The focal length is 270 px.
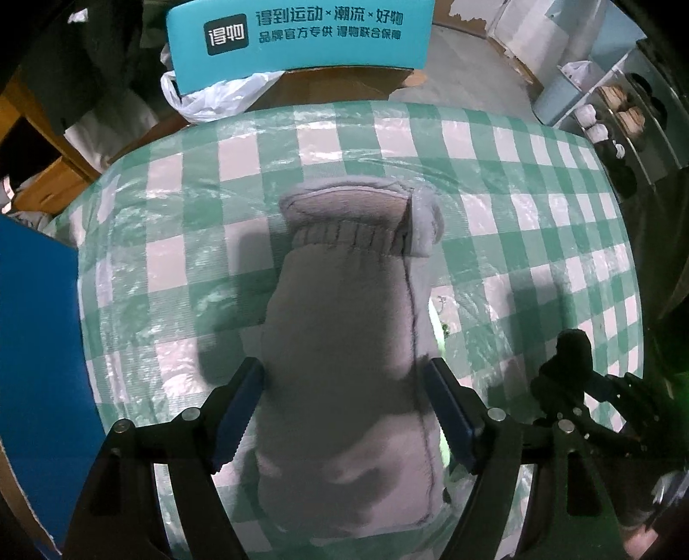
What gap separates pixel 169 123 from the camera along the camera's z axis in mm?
425

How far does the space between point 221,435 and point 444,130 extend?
24.5cm

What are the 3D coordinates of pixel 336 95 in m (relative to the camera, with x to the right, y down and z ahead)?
(-0.011, -0.301, 0.329)

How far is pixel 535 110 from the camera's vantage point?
2.357 feet

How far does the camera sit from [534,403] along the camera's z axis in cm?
17.1

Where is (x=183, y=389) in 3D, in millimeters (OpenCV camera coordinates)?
(-101, 63, 136)

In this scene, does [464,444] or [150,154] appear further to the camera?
[150,154]

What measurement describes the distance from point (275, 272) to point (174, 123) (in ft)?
1.860

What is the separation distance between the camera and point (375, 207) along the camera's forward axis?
11.0 centimetres

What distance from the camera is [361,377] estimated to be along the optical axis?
0.352ft

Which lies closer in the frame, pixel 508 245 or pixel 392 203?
pixel 392 203

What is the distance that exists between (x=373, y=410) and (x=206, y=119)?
36.5 cm

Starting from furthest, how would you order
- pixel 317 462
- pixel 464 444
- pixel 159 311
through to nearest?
pixel 159 311
pixel 317 462
pixel 464 444

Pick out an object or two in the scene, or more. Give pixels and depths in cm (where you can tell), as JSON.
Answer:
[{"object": "grey fleece glove", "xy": [339, 327], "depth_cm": 10.9}, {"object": "blue panel", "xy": [38, 344]}, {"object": "teal printed board", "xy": [297, 38]}, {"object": "white plastic bag", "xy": [206, 99], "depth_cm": 23.5}, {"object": "green-and-white checked tablecloth", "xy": [538, 241], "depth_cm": 19.4}]

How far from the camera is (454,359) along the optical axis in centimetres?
17.2

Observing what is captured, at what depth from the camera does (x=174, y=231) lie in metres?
0.150

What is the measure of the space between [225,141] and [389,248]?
0.147m

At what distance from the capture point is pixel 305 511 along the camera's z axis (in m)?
0.096
